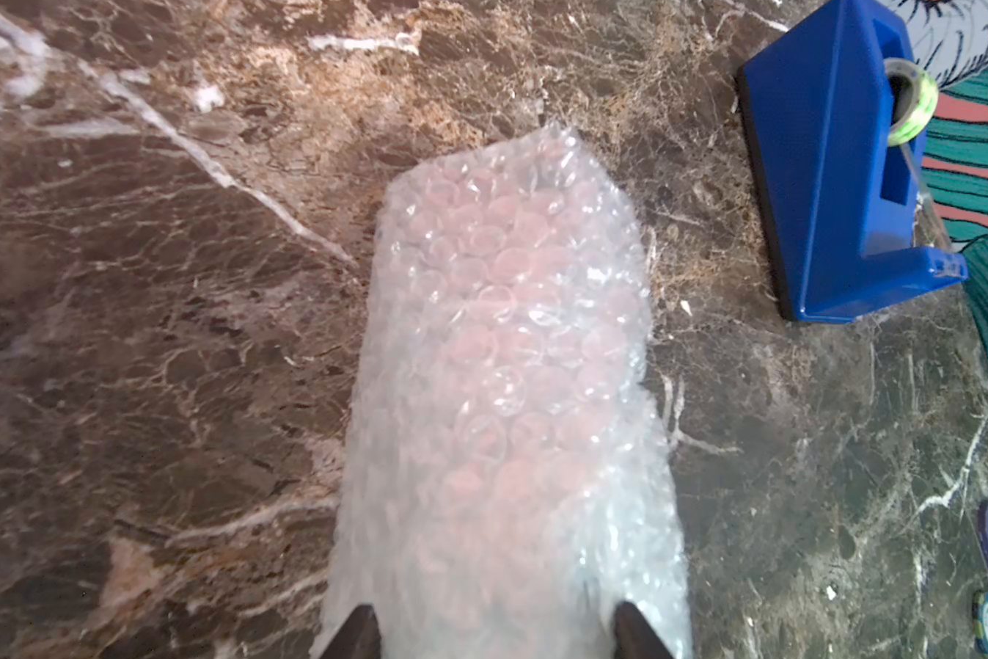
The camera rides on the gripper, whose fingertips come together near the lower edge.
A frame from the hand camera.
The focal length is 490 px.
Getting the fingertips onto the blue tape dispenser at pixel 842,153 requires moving 179 mm right, 59 mm up and 203 mm forward.
